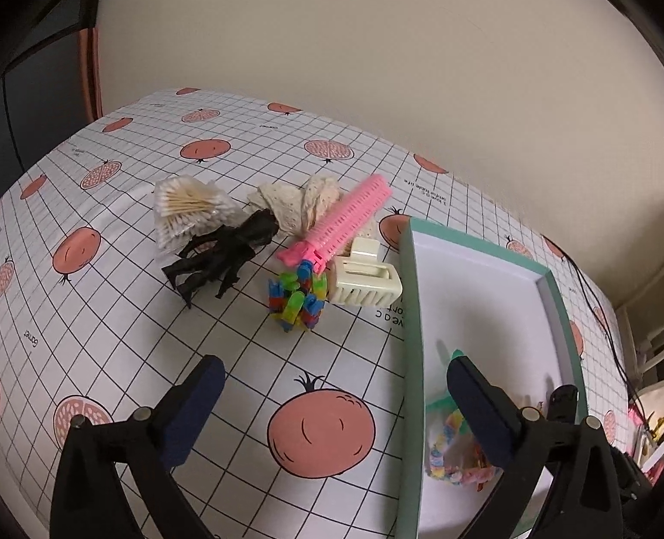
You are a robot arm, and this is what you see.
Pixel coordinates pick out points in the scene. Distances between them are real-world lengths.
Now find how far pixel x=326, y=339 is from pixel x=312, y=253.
Roughly 6.3 cm in a straight line.
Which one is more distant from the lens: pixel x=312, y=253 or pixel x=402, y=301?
Looks like pixel x=402, y=301.
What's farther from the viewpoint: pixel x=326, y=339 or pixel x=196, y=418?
Pixel x=326, y=339.
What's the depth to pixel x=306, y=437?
14.1 cm, roughly.
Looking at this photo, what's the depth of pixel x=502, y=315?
Approximately 23.5 cm.
